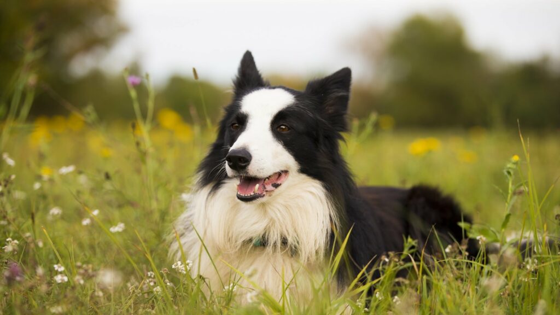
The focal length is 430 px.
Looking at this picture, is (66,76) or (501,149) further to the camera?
(66,76)

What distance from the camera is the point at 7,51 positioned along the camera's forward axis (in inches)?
420

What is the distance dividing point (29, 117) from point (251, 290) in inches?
360

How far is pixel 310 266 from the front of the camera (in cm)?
282

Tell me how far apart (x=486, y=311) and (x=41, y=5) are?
615 inches

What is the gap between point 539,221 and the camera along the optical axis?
2.54 m

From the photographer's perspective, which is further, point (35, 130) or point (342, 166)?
point (35, 130)

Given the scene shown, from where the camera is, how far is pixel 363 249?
2.91 metres

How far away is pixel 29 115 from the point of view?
432 inches

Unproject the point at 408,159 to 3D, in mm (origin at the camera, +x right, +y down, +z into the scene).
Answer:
(2057, 39, 6938)

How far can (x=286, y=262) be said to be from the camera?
280cm

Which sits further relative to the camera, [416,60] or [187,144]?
[416,60]

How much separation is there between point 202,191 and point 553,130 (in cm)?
631

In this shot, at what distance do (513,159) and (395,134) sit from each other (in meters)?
11.5

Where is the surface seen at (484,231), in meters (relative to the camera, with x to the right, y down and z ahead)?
(1.48, 0.53, 3.15)

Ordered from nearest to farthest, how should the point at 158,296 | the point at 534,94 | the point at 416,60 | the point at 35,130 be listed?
the point at 158,296
the point at 35,130
the point at 534,94
the point at 416,60

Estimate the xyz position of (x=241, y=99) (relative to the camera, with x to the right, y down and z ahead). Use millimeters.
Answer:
(-283, -423, 3184)

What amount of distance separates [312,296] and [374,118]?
1.88 m

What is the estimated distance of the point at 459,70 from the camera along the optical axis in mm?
29984

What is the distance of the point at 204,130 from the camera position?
6.46 meters

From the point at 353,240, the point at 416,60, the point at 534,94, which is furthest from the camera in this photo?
the point at 416,60

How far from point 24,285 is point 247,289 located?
117cm

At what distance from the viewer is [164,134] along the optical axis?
779 cm
